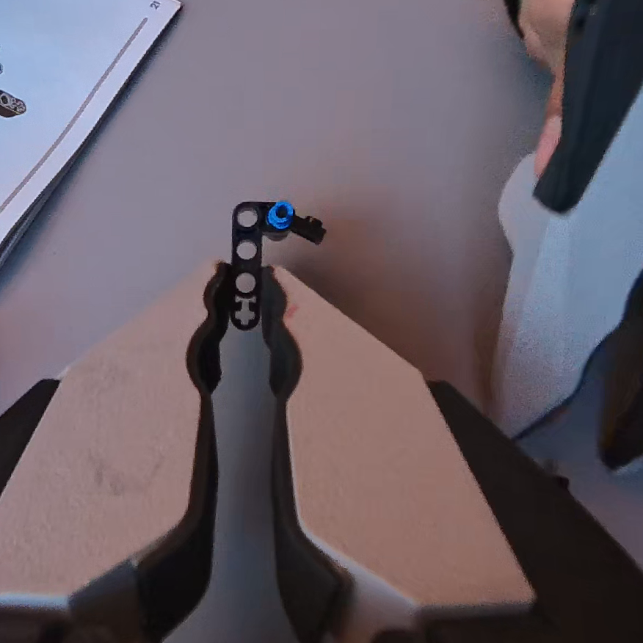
Between pixel column 614, row 43 and the black L-shaped beam @ column 246, row 245, the one closer to the camera is pixel column 614, row 43.
Relative to the camera, the blue pin @ column 280, row 214 sits at a depth of 0.14 m.
The Euclidean distance from pixel column 152, row 87 to the black L-shaped beam @ column 246, row 245 measures 0.07 m.
Relative to the camera, pixel column 534, row 434 sits at a depth of 0.17 m.
Between pixel column 126, row 110 and pixel column 56, row 389, the one more in the foreground is pixel column 56, row 389.
Along the camera's viewing axis, pixel column 124, row 406 is 0.09 m out.
